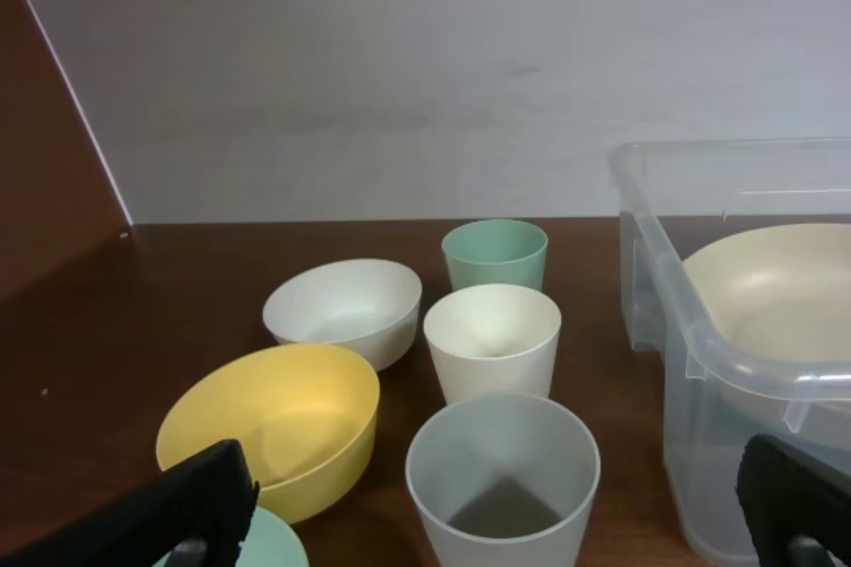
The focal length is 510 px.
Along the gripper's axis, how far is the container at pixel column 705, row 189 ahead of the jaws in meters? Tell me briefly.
Still 0.321m.

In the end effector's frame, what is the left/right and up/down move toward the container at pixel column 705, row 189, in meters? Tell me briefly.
Shift 0.158m right and 0.037m down.

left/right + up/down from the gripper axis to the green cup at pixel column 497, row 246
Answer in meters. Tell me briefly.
It's 0.004m left and 0.081m down.

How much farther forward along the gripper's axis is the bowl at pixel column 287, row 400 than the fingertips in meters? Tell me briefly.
Around 0.202m to go.

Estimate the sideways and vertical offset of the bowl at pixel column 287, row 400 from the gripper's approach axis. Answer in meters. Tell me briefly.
It's 0.144m left and 0.149m down.

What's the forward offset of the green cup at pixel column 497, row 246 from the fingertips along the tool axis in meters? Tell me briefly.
About 0.311m, forward only.

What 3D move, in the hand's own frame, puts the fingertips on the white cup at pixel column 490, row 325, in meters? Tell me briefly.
It's 0.007m left, 0.097m down and 0.215m forward in the gripper's frame.

